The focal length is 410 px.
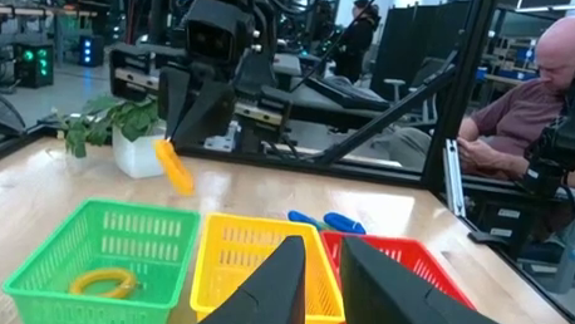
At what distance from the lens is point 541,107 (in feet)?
4.227

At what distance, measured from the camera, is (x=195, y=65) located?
0.392 meters

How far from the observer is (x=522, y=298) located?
1.543 ft

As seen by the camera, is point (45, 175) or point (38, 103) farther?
point (38, 103)

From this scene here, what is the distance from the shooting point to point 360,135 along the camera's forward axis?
29.72 inches

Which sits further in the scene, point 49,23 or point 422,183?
point 49,23

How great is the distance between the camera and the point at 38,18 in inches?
133.79

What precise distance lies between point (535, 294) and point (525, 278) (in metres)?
0.036

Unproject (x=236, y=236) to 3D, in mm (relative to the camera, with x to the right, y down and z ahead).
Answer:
(-52, 77, 413)

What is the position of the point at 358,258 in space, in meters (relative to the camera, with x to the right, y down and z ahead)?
(0.016, 0.021, 0.089)

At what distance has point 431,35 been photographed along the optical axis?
3.457 metres

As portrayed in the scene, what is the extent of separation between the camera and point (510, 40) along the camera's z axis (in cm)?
364.3

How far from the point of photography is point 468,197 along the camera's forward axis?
31.70 inches

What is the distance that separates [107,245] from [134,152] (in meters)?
0.207

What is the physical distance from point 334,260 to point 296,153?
39.5 cm

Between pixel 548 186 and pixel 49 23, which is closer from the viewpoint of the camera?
pixel 548 186

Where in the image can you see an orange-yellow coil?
(103,281)

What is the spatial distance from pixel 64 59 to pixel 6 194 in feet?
12.565
